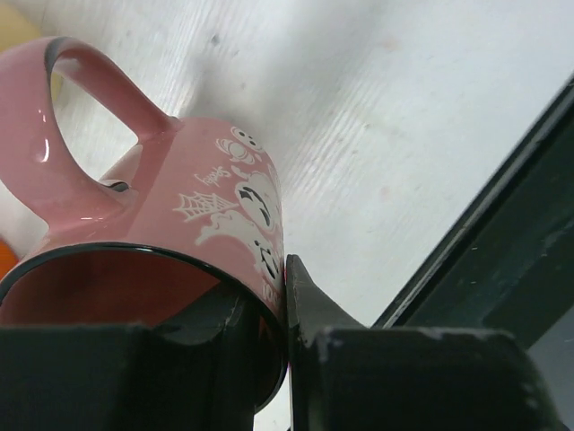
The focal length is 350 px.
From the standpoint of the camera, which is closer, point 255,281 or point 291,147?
point 255,281

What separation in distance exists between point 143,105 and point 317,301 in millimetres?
102

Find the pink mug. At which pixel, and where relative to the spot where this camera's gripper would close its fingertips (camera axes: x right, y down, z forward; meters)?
[197,197], offset (-0.023, -0.024, -0.038)

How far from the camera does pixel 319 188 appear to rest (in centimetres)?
26.1

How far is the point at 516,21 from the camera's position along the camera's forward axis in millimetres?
224

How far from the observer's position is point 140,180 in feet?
0.374

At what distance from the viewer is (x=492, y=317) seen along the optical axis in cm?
32.3

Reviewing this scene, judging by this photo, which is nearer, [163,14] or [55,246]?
[55,246]

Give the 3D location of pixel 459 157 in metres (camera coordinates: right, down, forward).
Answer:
(0.129, -0.046, 0.259)

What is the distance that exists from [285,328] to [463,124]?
0.216 meters

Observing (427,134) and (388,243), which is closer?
(427,134)

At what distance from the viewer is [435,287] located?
0.309m

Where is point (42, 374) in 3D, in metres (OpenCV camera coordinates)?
(-0.022, 0.014, 0.031)

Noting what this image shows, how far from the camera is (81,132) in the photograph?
0.765 ft

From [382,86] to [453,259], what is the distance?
159 millimetres

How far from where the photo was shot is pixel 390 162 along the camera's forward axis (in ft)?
0.842

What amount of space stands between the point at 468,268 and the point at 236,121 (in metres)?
0.228

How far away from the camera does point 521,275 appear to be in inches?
12.03
